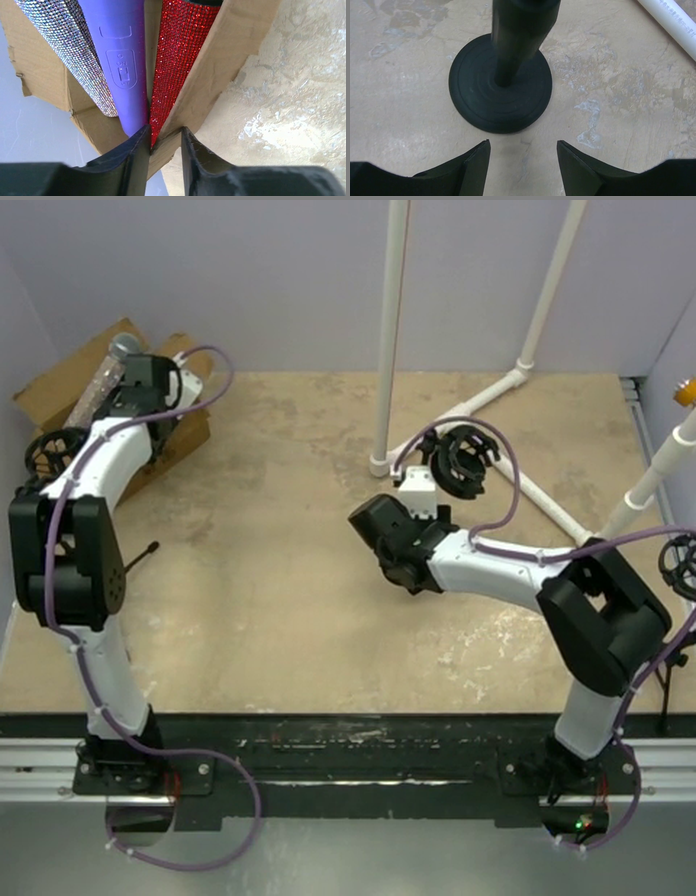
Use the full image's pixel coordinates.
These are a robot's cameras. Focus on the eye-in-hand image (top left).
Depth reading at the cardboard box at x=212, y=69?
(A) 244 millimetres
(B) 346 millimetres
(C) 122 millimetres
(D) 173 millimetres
C
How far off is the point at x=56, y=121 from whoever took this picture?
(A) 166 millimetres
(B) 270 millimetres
B
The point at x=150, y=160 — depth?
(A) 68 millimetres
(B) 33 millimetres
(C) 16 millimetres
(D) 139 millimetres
D
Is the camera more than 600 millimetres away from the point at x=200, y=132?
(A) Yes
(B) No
B
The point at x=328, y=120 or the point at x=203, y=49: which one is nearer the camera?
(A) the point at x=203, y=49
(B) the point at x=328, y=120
A
